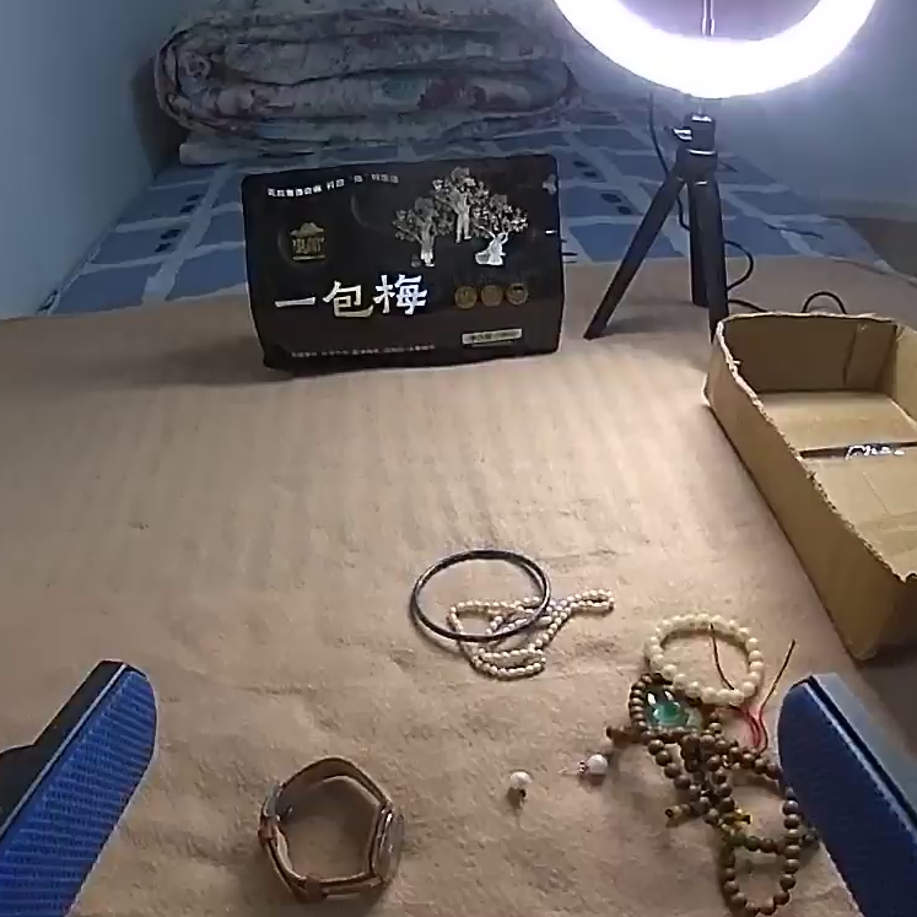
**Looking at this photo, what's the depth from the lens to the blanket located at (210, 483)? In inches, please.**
roughly 18.5 inches

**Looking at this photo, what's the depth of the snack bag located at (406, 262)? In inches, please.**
roughly 21.5 inches

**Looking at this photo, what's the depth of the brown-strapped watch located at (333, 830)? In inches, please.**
roughly 11.3 inches

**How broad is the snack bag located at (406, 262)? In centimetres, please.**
roughly 15.2 centimetres

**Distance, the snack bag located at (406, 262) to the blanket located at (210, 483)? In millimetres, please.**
roughly 215 millimetres

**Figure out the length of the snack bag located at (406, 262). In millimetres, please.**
roughly 235 millimetres

